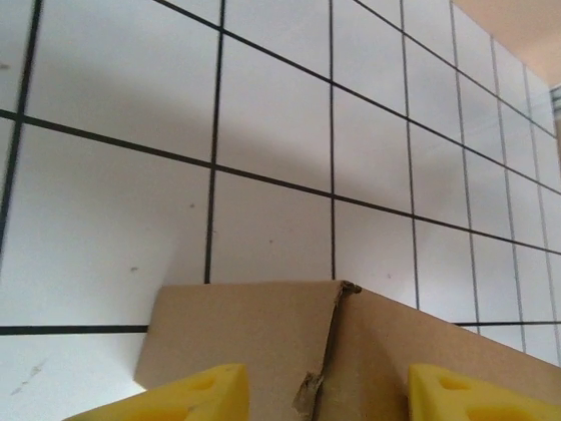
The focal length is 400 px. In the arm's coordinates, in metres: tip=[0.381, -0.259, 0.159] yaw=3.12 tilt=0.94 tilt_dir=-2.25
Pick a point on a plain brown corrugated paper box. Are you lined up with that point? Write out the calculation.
Plain brown corrugated paper box: pixel (295, 332)
Spot straight below the gripper: (306, 380)
Error right in the picture ≈ 0.006 m (measured in the arm's xy plane; from this camera angle, the point appears left of the landing spot)
Error up in the picture ≈ 0.012 m
Picture right, in the arm's axes = (cos(yaw), sin(yaw)) = (cos(3.12), sin(3.12)) = (-1.000, 0.022)
Picture up, in the arm's axes = (-sin(yaw), cos(yaw)) = (-0.022, -1.000)
Move = error right * picture right + error up * picture up = 0.006 * (-1.000, 0.022) + 0.012 * (-0.022, -1.000) = (-0.006, -0.012) m
Target = tip + move = (0.381, -0.259) + (-0.006, -0.012) = (0.375, -0.271) m
Length of the move = sqrt((-0.006)^2 + (-0.012)^2) = 0.013 m
Lined up (within 0.02 m)? 0.013 < 0.02, so yes
